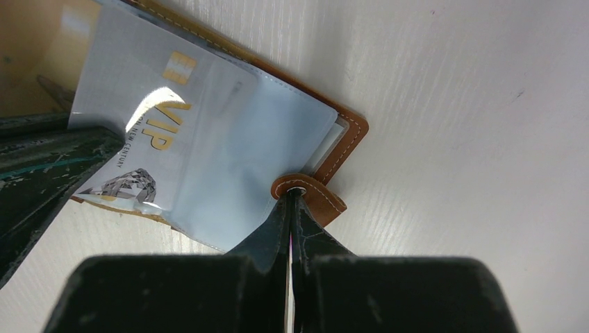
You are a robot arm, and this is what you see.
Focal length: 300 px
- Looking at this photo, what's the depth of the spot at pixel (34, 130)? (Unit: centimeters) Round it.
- Looks like 10 cm.
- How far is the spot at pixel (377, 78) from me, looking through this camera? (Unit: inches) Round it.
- The depth is 5 in.
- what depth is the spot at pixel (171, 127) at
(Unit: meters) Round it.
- That's 0.12 m.
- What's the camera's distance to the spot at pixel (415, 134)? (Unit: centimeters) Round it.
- It's about 14 cm away.
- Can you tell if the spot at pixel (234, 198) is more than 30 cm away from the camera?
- No
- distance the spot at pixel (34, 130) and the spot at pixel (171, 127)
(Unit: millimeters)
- Roughly 44 mm in a straight line.
